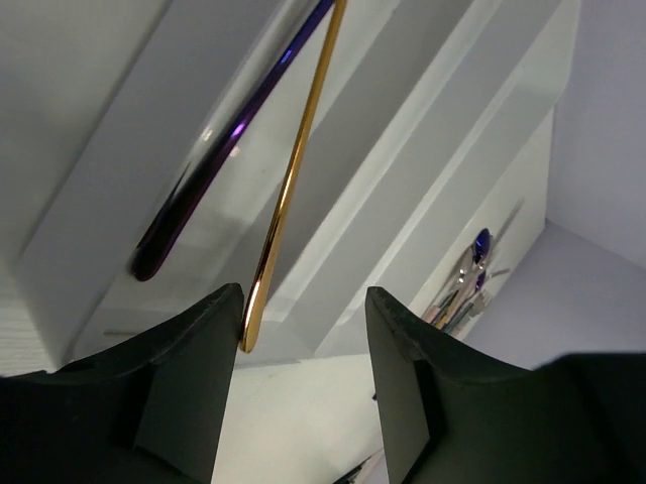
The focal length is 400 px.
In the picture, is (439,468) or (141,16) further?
(141,16)

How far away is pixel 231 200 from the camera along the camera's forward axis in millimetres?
166

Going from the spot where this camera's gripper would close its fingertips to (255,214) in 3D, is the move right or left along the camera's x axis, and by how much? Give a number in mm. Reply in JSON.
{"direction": "left", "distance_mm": 24}

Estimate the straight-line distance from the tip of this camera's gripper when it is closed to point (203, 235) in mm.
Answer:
51

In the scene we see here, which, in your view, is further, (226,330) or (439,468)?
(226,330)

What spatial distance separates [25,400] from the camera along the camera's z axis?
4.5cm

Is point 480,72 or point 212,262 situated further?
point 480,72

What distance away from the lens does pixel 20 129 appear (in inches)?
3.99

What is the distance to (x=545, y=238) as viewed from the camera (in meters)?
1.01

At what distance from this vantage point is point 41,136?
0.10 m

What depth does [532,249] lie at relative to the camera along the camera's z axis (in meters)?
1.01

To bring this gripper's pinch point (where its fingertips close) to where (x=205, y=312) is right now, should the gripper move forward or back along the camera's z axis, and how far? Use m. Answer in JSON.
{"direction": "back", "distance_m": 0.038}

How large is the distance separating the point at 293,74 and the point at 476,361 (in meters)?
0.12

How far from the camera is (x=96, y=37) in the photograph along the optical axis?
10.1cm

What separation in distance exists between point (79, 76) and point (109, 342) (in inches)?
3.38

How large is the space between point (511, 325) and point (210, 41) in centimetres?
107.3

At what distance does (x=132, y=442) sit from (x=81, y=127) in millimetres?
88

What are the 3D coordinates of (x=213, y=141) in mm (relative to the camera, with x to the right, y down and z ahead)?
(-38, -38, 142)

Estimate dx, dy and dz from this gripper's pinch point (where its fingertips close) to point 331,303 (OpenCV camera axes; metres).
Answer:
(0.013, 0.018, 0.101)

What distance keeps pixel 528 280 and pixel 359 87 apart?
0.99 meters

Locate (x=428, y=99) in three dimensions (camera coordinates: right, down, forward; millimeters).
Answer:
(66, -90, 238)

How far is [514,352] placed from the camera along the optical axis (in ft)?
3.25

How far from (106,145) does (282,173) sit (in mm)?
80

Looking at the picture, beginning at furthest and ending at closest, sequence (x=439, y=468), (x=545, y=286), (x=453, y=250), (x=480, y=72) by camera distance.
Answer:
(x=545, y=286), (x=453, y=250), (x=480, y=72), (x=439, y=468)

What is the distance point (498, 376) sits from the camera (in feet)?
0.21

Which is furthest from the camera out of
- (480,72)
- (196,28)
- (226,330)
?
(480,72)

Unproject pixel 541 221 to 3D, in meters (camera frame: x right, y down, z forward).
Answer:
(0.490, -0.059, 0.862)
